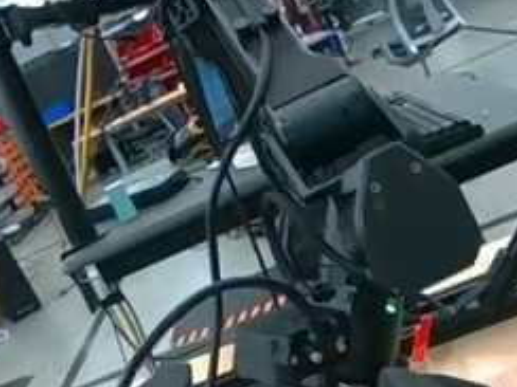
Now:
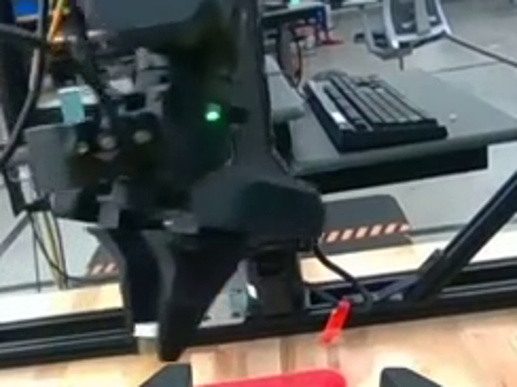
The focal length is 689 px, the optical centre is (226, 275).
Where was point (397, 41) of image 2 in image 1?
[414, 46]
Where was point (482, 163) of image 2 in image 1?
out of view
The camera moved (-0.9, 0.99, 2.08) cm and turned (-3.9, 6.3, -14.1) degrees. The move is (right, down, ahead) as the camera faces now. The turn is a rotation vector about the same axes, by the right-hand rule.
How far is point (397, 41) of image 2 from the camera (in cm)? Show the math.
Same point in image 1: (414, 46)
Lens distortion: small
With the camera's turn undone = (414, 46) rotated by (3.9, -6.3, 14.1) degrees = (394, 44)
Shift in x = 394 - 397 = -3 px, too small to triangulate
Estimated depth ≈ 387.3 cm
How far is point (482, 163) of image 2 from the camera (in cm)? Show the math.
Same point in image 1: out of view, so can't triangulate
Estimated depth ≈ 97.7 cm
